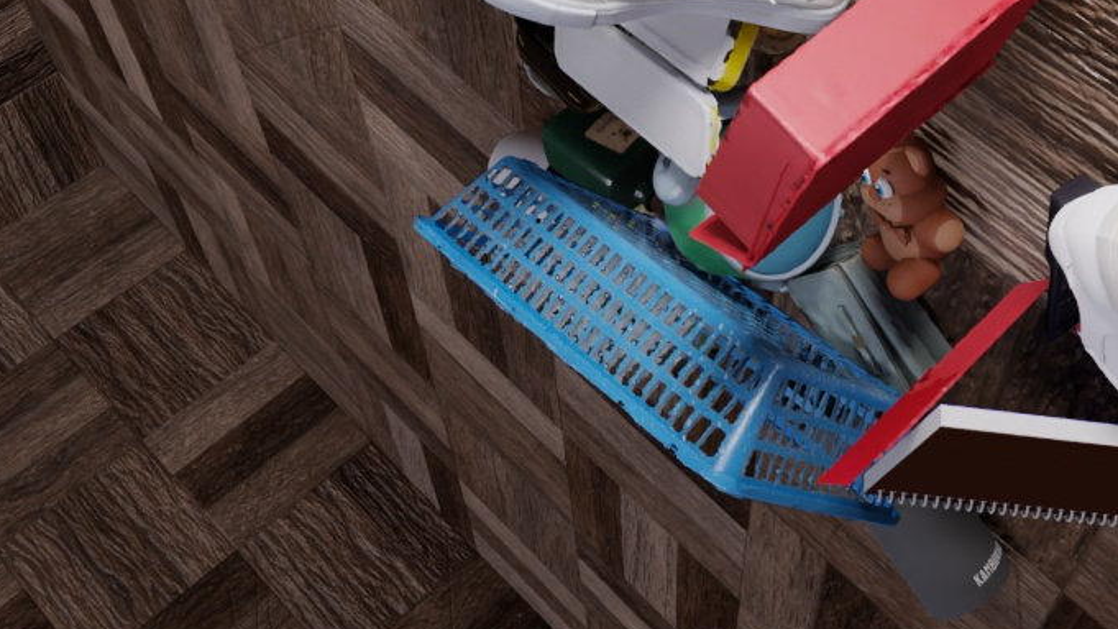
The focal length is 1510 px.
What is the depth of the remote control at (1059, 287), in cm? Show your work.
Opposite edges: (1077, 177), (1051, 337)
Physical span across the view ~ 10.1 cm
Span in the image = sqrt((1077 - 1051)**2 + (337 - 177)**2) = 162 px
Depth = focal length * physical span / span in the image = 1510 * 10.1 / 162 = 94.1 cm
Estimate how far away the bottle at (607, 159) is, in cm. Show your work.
Opposite edges: (542, 128), (652, 179)
Physical span across the view ~ 10.6 cm
Span in the image = sqrt((652 - 542)**2 + (179 - 128)**2) = 121 px
Depth = focal length * physical span / span in the image = 1510 * 10.6 / 121 = 132.3 cm
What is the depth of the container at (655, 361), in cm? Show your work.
Opposite edges: (450, 198), (897, 519)
Physical span across the view ~ 41.0 cm
Span in the image = sqrt((897 - 450)**2 + (519 - 198)**2) = 550 px
Depth = focal length * physical span / span in the image = 1510 * 41.0 / 550 = 112.6 cm
